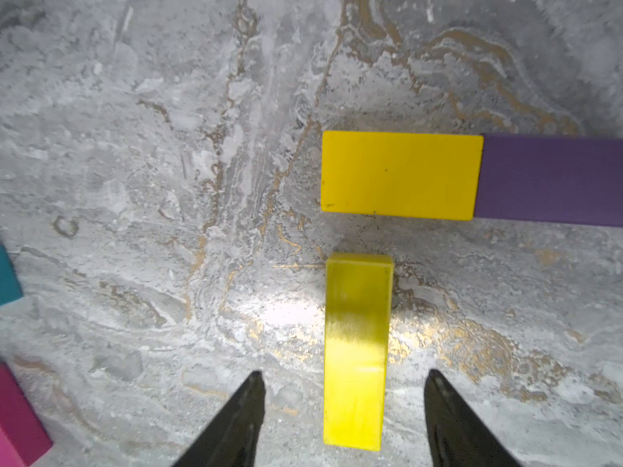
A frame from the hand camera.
Input: Distance the end effector must still advance to draw even with the purple block @ (563, 180)?
Output: ~3.6 centimetres
Input: how far should the hand go to the side and up or down to be in front of the purple block @ (563, 180)
Output: right: 8.0 centimetres; up: 6.0 centimetres
Input: Estimate how much forward motion is left before the fingertips draw level with the yellow block @ (357, 352).
Output: ~2.4 centimetres
Input: L/R offset to the yellow block @ (357, 352) from the tips?
Output: right: 0.4 centimetres
